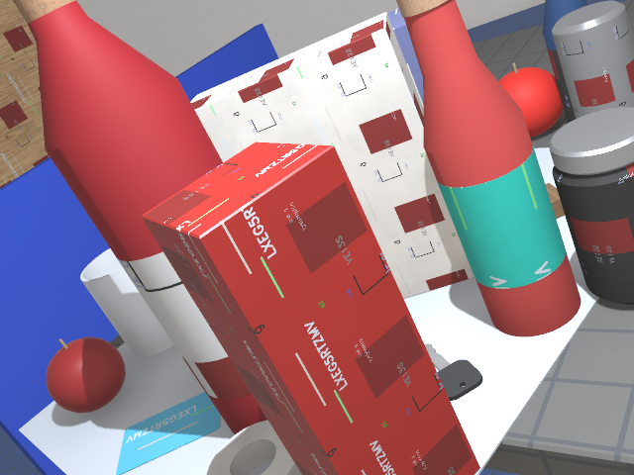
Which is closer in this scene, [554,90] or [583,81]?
[583,81]

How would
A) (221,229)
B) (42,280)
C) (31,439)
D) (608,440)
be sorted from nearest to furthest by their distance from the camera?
(221,229) → (608,440) → (31,439) → (42,280)

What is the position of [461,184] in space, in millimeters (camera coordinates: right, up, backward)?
(84, 31, -378)

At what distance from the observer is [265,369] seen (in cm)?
28.5

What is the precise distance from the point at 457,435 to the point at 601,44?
317mm

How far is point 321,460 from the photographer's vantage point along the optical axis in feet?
1.009

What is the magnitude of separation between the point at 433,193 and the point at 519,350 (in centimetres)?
12.7

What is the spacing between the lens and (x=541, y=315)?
41.0 cm

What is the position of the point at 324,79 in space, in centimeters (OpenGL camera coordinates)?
(0.5, 10.7, -44.0)

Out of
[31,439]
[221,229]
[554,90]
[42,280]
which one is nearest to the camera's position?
[221,229]

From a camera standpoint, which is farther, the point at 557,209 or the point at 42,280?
the point at 42,280

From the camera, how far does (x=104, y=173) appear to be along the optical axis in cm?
35.9

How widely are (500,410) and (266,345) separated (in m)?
0.179

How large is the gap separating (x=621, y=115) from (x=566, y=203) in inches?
2.33

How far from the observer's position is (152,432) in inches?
20.01

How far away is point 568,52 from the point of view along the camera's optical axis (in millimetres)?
497

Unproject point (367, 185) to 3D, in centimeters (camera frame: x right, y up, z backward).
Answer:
(3.7, 3.8, -47.5)

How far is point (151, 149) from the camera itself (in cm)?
35.9

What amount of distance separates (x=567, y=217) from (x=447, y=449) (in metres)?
0.165

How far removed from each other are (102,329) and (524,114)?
2.253 ft

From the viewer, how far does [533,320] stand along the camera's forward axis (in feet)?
1.354

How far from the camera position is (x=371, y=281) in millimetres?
290

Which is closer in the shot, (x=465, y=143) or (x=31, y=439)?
(x=465, y=143)
